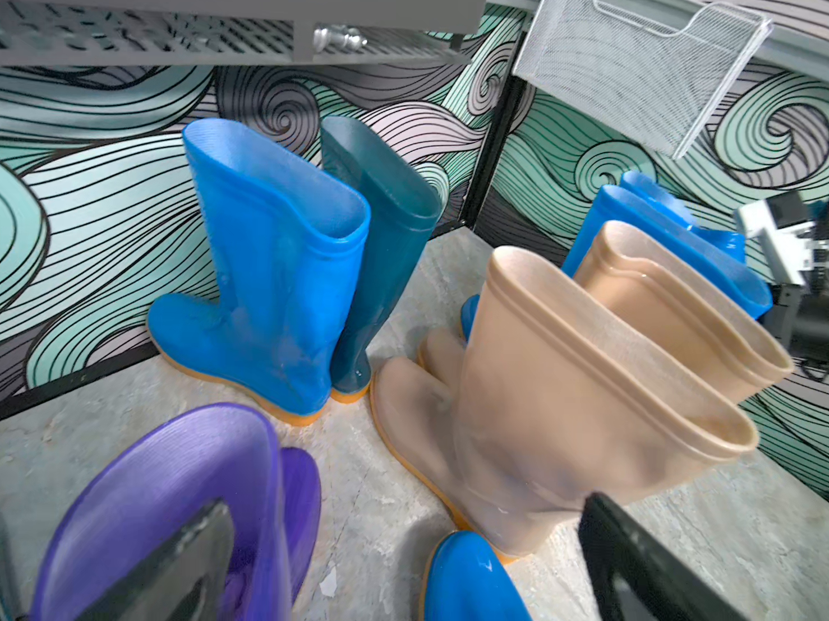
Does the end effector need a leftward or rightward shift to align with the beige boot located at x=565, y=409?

right

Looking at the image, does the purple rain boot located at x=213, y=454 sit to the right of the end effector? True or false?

false

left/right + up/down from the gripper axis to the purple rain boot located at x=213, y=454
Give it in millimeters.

left 72 mm; down 25 mm

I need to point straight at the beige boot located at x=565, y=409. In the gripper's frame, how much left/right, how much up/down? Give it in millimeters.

right 102 mm; down 84 mm

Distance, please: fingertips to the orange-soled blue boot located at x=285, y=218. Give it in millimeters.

198 mm

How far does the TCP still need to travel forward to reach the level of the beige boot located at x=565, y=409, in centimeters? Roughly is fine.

12 cm

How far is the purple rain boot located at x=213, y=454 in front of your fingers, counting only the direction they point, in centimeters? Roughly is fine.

4 cm

